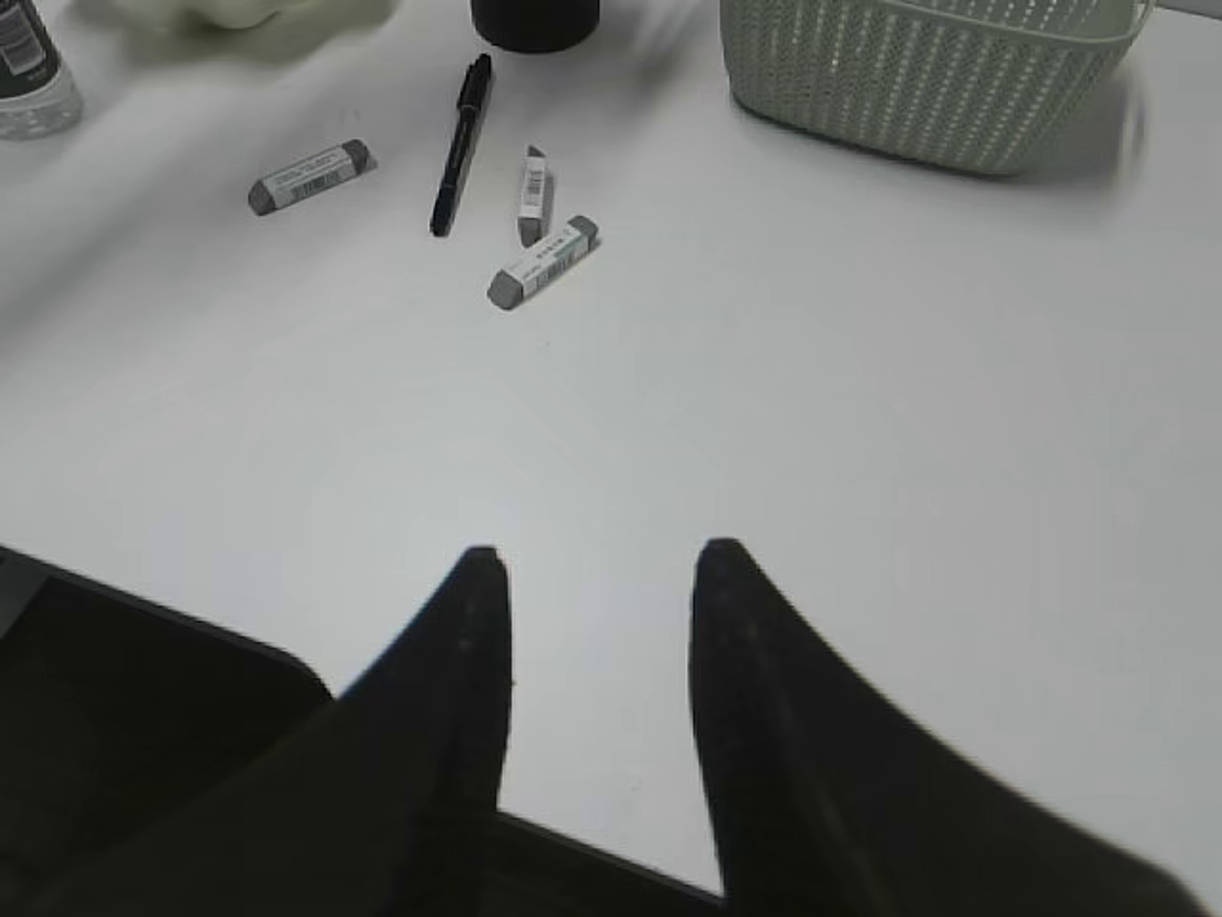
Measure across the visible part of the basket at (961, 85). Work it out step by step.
Actual span ≈ 17.3 cm
Opposite edges: (732, 86), (1093, 86)
Apparent span = 1093 − 732 = 361 px
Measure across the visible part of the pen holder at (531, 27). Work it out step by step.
Actual span ≈ 6.8 cm
Opposite edges: (476, 26), (594, 26)
Apparent span = 594 − 476 = 118 px
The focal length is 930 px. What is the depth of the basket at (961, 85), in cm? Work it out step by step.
Depth = focal length × actual span ÷ apparent span = 930 × 17.3 ÷ 361 = 44.6 cm
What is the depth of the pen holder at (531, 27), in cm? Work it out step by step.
Depth = focal length × actual span ÷ apparent span = 930 × 6.8 ÷ 118 = 53.6 cm
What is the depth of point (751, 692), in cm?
8.8
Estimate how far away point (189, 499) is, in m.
0.37
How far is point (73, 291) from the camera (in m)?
0.43
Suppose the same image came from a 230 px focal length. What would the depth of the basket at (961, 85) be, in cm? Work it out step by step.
Depth = focal length × actual span ÷ apparent span = 230 × 17.3 ÷ 361 = 11.0 cm
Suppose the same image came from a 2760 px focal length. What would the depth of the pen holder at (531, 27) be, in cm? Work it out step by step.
Depth = focal length × actual span ÷ apparent span = 2760 × 6.8 ÷ 118 = 159.1 cm
